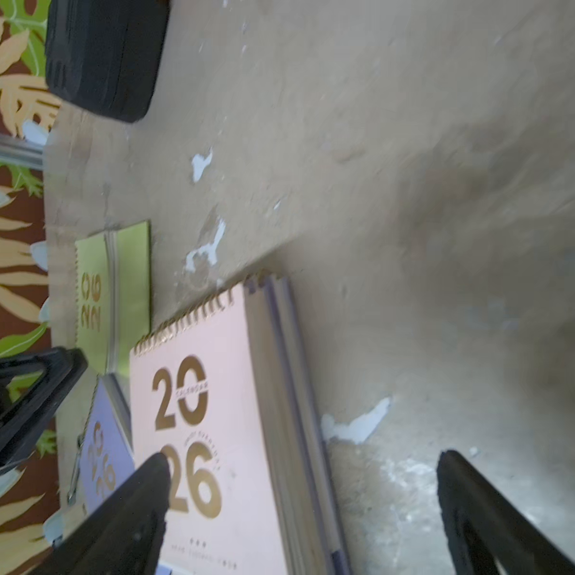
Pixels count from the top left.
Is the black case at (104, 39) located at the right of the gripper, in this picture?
no

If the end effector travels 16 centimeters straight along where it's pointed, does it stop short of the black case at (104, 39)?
yes

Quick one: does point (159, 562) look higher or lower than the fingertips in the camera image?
lower

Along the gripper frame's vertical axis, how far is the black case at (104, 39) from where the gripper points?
up: 14 centimeters

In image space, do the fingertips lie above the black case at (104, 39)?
no

